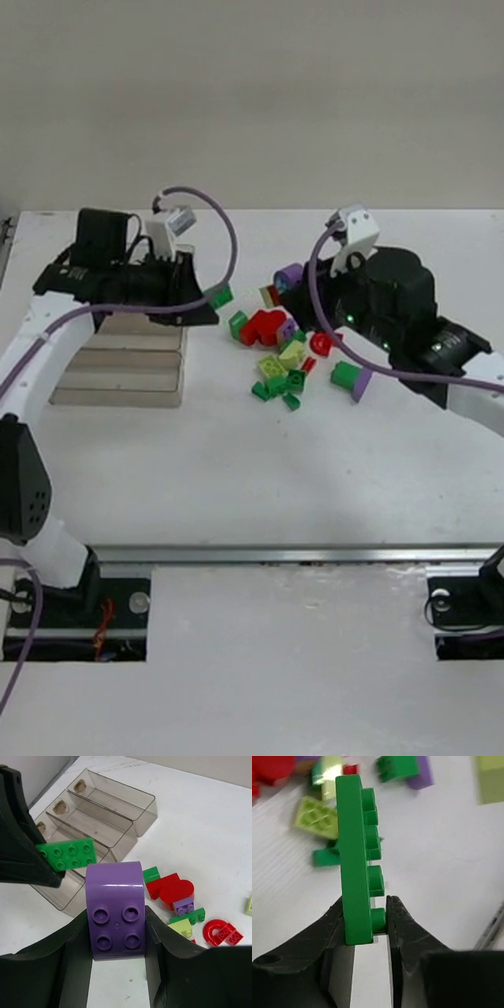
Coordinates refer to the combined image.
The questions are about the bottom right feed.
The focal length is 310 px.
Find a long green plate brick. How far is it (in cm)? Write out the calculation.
Location: (358, 855)
Endpoints: (355, 775), (366, 943)
Apparent span = sqrt((366 - 355)^2 + (943 - 775)^2) = 168 px
Physical span: about 6.3 cm
Depth = focal length * physical span / apparent span = 310 * 6.3 / 168 = 11.6 cm
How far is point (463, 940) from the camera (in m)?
0.466
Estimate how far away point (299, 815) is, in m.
0.316
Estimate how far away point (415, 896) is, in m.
0.418
